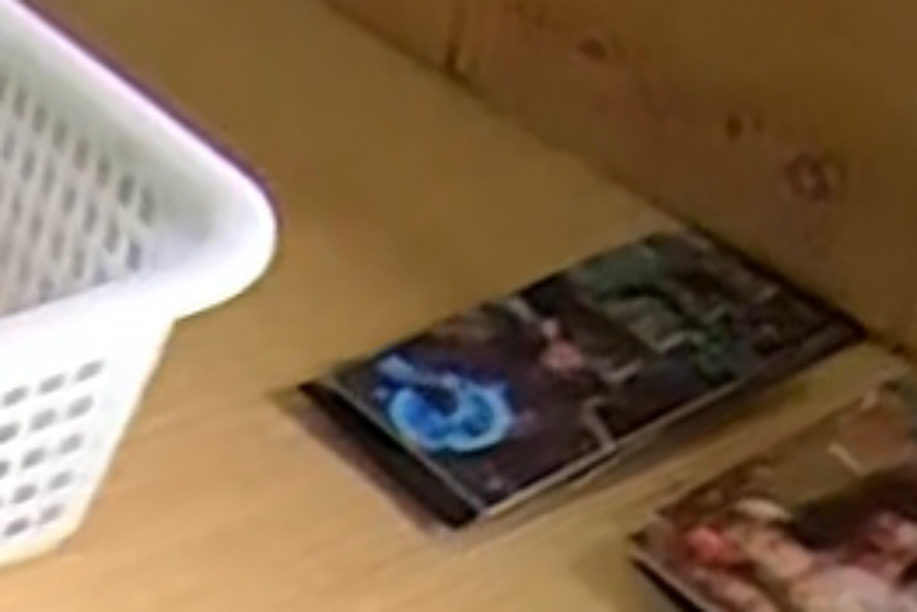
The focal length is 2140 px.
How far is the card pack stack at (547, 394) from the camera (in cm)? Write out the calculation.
Edges: (302, 387), (858, 329)
True size ≈ 16.6 cm
Apparent size = √((858 - 302)² + (387 - 329)²) = 559 px
Distance from the camera = focal length × true size / apparent size = 2140 × 16.6 / 559 = 63.5 cm
